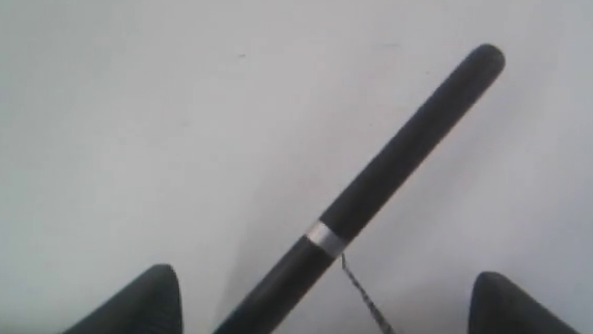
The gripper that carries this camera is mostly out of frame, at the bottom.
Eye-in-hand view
up or down, tool frame, gripper line to the brush, how far
Report lengths in cm. Round it.
Answer: Up by 3 centimetres.
fingertips to the thin strip, forward component along the tool axis only, in cm? Round it.
Answer: 2 centimetres.
For alignment with the thin strip, is a rightward move of the end effector required?
Answer: Yes.
